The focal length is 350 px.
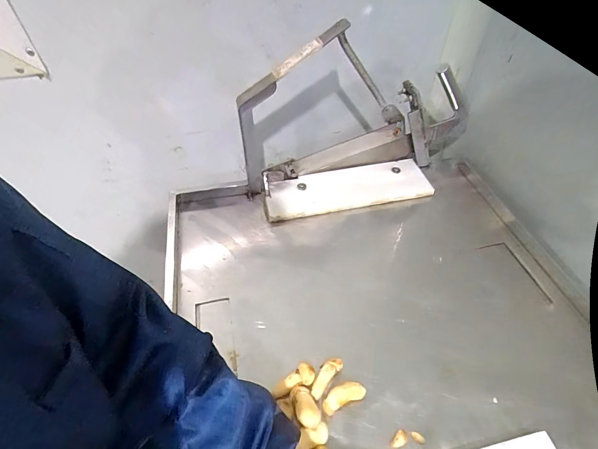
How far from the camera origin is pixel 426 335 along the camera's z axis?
48.7 cm

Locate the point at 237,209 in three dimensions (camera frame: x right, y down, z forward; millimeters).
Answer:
(-116, -29, 650)

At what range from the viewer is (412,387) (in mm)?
445

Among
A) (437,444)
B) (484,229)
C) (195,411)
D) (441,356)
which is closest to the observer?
(195,411)

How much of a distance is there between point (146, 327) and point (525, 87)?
709 millimetres

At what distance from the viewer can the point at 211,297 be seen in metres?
0.527

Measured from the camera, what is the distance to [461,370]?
45.6 cm

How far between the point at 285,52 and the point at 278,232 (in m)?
0.300

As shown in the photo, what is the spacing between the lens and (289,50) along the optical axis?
0.558m

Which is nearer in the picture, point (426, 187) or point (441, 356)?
point (441, 356)

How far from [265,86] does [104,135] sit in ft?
1.071

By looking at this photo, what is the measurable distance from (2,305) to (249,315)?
37.4cm

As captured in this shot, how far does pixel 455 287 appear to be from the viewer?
53.3 centimetres

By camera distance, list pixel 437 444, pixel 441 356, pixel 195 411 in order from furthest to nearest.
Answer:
pixel 441 356
pixel 437 444
pixel 195 411

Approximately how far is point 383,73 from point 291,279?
643mm

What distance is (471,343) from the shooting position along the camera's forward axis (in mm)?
477

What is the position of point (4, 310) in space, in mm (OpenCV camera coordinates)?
(-129, 38, 152)

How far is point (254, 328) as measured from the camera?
493 millimetres

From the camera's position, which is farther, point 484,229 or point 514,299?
point 484,229

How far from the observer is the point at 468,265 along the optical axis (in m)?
0.565

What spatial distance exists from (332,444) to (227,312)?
0.728 ft

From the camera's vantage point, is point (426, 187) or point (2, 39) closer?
point (2, 39)

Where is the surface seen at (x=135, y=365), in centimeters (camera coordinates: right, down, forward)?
(-11.0, 9.5, 23.2)
